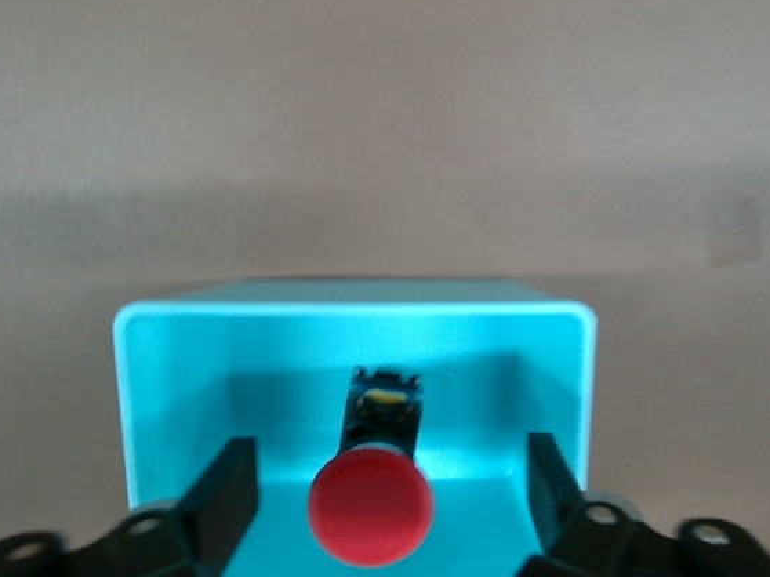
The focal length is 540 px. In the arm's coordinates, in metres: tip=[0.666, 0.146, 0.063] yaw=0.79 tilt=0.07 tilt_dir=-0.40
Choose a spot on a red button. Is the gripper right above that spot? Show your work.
Red button: pixel (371, 511)
Spot straight below the gripper: (394, 454)
Offset right in the picture: about -0.007 m
Offset up in the picture: about -0.014 m
Picture right, in the arm's axes = (cos(yaw), sin(yaw)) = (cos(0.79), sin(0.79)) = (0.704, 0.710)
Picture up, in the arm's axes = (-sin(yaw), cos(yaw)) = (-0.710, 0.704)
Move = offset right * picture right + offset up * picture up = -0.007 * (0.704, 0.710) + (-0.014) * (-0.710, 0.704) = (0.005, -0.015) m
New position = tip + move = (0.666, 0.146) + (0.005, -0.015) = (0.671, 0.131) m
Distance to move = sqrt(0.005^2 + (-0.015)^2) = 0.016 m
Lined up (within 0.02 m)? 0.016 < 0.02, so yes
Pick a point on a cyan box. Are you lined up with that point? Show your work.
Cyan box: pixel (355, 308)
Spot straight below the gripper: (394, 454)
Offset right in the picture: about -0.012 m
Offset up in the picture: about 0.043 m
Picture right, in the arm's axes = (cos(yaw), sin(yaw)) = (cos(0.79), sin(0.79)) = (0.704, 0.710)
Picture up, in the arm's axes = (-sin(yaw), cos(yaw)) = (-0.710, 0.704)
Move = offset right * picture right + offset up * picture up = -0.012 * (0.704, 0.710) + 0.043 * (-0.710, 0.704) = (-0.039, 0.022) m
New position = tip + move = (0.666, 0.146) + (-0.039, 0.022) = (0.627, 0.168) m
Distance to move = sqrt((-0.039)^2 + 0.022^2) = 0.045 m
Lined up (within 0.02 m)? 0.045 >= 0.02, so no
